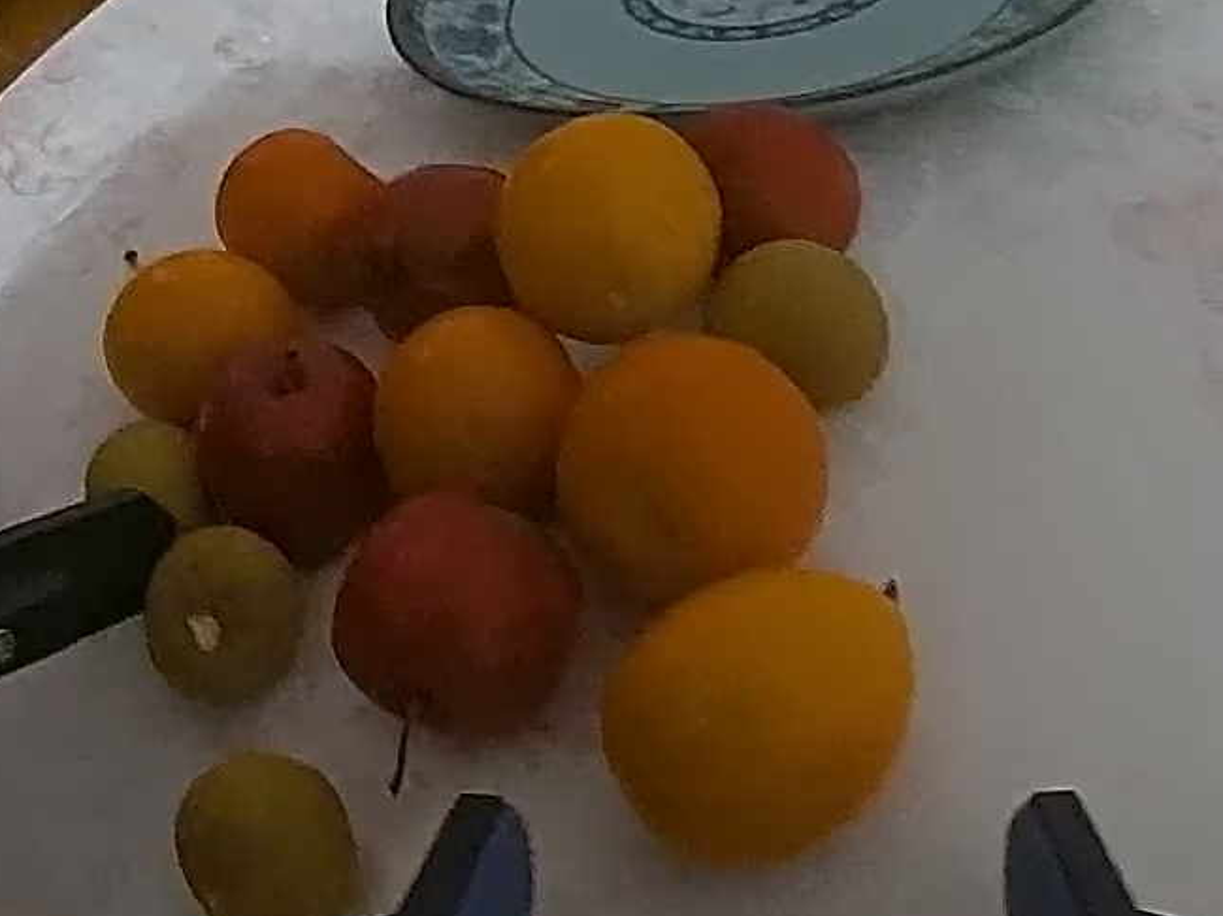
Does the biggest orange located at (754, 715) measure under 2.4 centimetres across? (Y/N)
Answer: N.
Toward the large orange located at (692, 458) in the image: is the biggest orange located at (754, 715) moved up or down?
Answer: up
